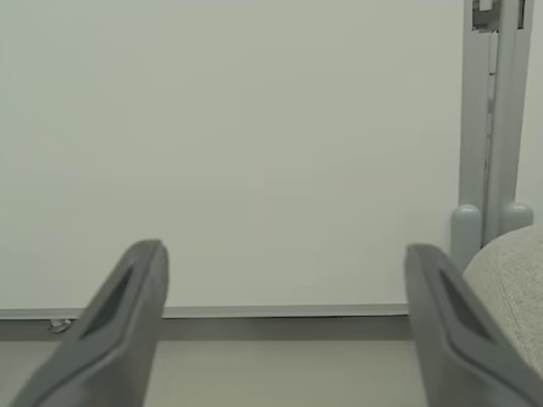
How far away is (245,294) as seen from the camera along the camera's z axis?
91.6 cm

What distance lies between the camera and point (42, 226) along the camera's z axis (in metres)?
0.911

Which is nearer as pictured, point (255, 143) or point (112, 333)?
point (112, 333)

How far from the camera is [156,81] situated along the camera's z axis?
2.614ft

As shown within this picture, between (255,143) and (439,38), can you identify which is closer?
(439,38)

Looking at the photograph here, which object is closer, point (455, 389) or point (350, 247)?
point (455, 389)

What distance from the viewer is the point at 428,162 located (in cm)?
79.7

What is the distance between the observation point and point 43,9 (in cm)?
77.3

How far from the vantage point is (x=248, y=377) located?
35.05 inches

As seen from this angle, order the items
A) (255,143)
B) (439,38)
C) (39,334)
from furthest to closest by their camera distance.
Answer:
(39,334)
(255,143)
(439,38)

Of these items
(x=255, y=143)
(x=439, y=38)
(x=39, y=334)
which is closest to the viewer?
(x=439, y=38)

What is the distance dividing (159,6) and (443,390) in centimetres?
74.4

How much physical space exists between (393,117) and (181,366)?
0.496 m

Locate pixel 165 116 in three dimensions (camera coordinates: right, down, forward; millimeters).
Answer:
(-145, -119, 816)

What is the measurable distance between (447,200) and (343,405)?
31.4 centimetres

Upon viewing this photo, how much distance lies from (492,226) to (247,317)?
436 mm

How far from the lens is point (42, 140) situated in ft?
2.792

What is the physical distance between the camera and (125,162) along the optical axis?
2.791 feet

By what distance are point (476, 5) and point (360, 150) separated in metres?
0.225

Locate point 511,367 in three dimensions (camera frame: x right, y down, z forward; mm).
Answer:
(32, 22, 79)

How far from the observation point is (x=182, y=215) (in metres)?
0.875

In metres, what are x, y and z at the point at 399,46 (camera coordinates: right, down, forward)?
(0.158, -0.194, 0.743)

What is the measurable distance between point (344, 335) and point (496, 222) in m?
0.299
